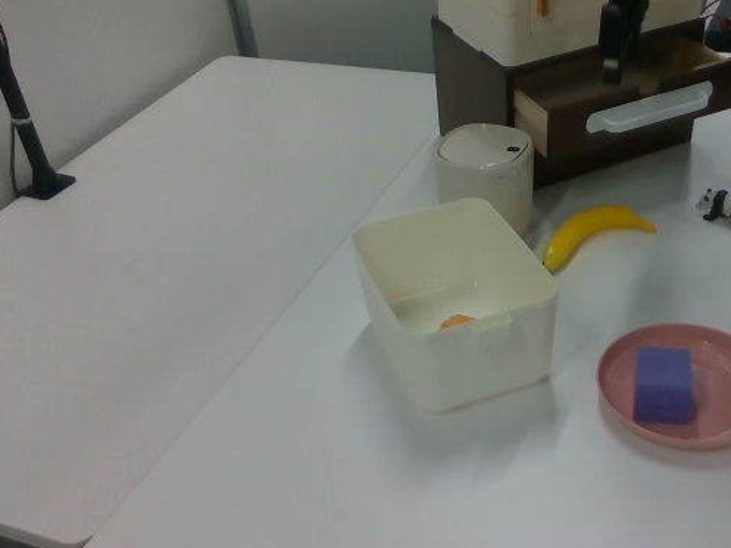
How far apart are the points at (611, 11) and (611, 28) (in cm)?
2.2
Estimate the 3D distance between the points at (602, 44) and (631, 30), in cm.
4.4
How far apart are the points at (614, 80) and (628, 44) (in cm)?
10.0
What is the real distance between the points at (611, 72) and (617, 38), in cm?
5.4
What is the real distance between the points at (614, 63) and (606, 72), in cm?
1.5
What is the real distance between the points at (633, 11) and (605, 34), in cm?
5.3
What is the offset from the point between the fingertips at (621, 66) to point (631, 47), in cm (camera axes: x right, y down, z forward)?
1.8, -3.1, 2.6
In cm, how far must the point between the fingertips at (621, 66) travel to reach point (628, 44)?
4.5
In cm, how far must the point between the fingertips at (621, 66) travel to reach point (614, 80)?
5.7
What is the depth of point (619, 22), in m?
1.015
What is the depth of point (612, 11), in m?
1.012
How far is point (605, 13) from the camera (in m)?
1.016
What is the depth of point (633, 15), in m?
1.048
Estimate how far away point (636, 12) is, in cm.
104.7
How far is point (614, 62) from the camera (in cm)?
106.2
